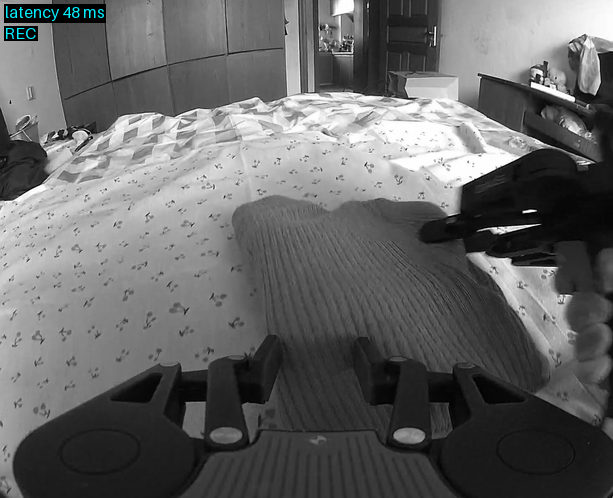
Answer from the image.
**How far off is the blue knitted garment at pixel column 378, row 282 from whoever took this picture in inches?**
7.6

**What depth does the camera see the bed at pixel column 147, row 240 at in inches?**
13.3

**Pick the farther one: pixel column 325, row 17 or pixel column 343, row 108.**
pixel column 325, row 17

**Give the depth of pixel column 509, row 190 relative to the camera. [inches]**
5.6

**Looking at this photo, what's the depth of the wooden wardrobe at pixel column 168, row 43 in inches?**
63.0

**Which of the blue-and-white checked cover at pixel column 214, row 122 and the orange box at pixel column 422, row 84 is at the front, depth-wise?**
blue-and-white checked cover

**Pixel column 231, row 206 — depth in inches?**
14.9

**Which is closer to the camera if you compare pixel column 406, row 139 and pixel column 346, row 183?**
pixel column 346, row 183

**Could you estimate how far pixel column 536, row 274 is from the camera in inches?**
9.6

